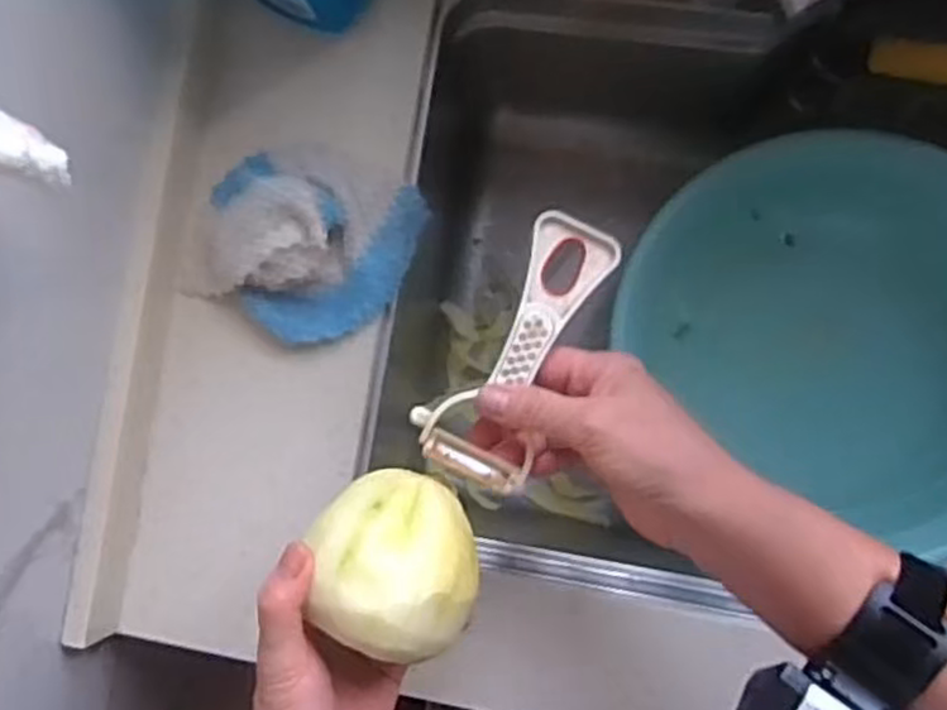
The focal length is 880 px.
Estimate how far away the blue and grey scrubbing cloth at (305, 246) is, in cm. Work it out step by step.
Opposite edges: (202, 205), (401, 284)
Physical size ~ 13.9 cm
Apparent size = sqrt((401 - 202)**2 + (284 - 205)**2) = 214 px
Distance from the camera = focal length * physical size / apparent size = 880 * 13.9 / 214 = 57.2 cm
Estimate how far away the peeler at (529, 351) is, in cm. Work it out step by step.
Opposite edges: (567, 214), (455, 477)
Physical size ~ 14.9 cm
Apparent size = sqrt((567 - 455)**2 + (477 - 214)**2) = 286 px
Distance from the camera = focal length * physical size / apparent size = 880 * 14.9 / 286 = 45.8 cm
